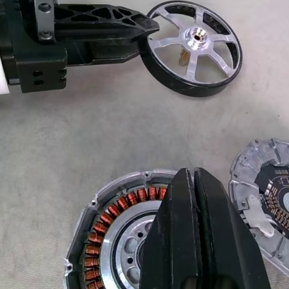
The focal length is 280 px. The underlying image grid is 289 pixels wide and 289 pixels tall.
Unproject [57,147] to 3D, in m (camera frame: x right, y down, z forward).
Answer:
(-0.059, 0.002, 0.193)

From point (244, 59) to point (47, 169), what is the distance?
0.594 ft

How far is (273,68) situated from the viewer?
0.232 m

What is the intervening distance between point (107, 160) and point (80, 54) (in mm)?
73

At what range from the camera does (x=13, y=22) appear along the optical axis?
0.472ft

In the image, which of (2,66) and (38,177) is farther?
(38,177)

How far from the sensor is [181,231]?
0.068m

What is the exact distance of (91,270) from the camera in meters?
0.139

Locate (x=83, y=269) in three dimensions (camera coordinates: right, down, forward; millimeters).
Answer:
(-30, 62, 141)

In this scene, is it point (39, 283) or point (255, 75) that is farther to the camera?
point (255, 75)

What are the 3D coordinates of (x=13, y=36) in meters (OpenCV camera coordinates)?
(-0.066, -0.055, 0.142)

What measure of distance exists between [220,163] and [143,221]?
7.3 cm

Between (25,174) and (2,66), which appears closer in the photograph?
(2,66)

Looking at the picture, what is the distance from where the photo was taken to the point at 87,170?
0.608ft

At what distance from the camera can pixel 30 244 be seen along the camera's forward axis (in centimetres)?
16.2

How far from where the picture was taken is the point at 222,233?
0.067 m

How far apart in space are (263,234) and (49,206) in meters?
0.123

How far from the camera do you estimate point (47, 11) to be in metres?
0.142

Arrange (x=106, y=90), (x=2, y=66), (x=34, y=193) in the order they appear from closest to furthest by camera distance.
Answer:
(x=2, y=66)
(x=34, y=193)
(x=106, y=90)

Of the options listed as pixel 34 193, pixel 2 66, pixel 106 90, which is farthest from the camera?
pixel 106 90

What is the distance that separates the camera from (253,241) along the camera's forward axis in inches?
2.71

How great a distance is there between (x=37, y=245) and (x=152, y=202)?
7.1 centimetres

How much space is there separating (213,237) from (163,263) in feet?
0.043
